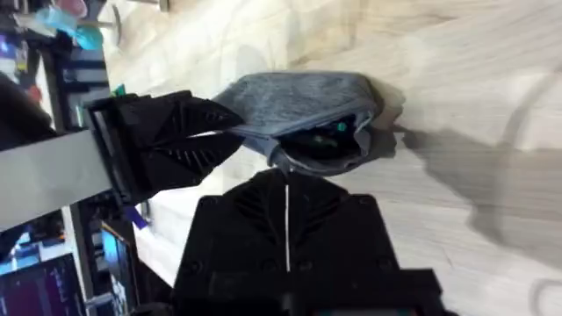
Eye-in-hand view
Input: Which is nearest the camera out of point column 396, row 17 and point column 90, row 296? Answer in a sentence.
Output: Comparing point column 396, row 17 and point column 90, row 296, the smaller distance from the camera belongs to point column 396, row 17.
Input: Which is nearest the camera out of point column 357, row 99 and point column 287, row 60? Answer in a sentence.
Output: Comparing point column 357, row 99 and point column 287, row 60, the smaller distance from the camera belongs to point column 357, row 99.
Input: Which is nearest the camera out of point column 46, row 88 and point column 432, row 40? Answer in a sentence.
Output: Comparing point column 46, row 88 and point column 432, row 40, the smaller distance from the camera belongs to point column 432, row 40.
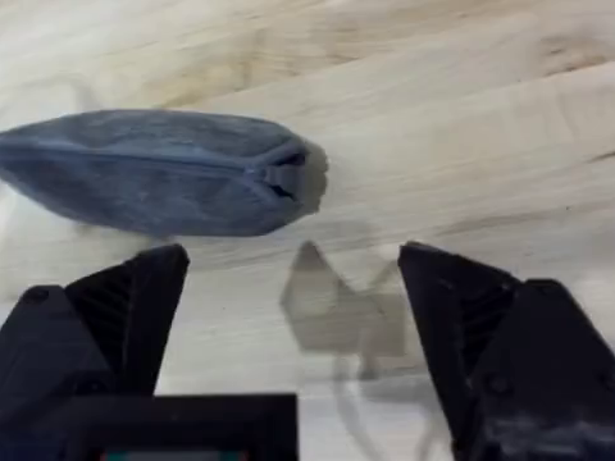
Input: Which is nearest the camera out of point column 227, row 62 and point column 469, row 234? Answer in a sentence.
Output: Comparing point column 227, row 62 and point column 469, row 234, the smaller distance from the camera belongs to point column 469, row 234.
